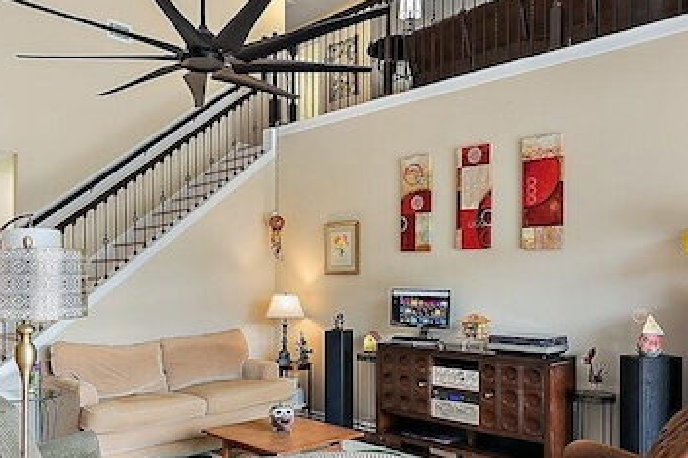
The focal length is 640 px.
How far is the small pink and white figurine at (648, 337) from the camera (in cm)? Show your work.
Endpoints: (652, 314), (649, 357)
Physical size ≈ 28.1 cm
Size in pixels = √((652 − 649)² + (357 − 314)²) = 43 px
Depth = focal length × physical size ÷ size in pixels = 640 × 28.1 ÷ 43 = 418.2 cm
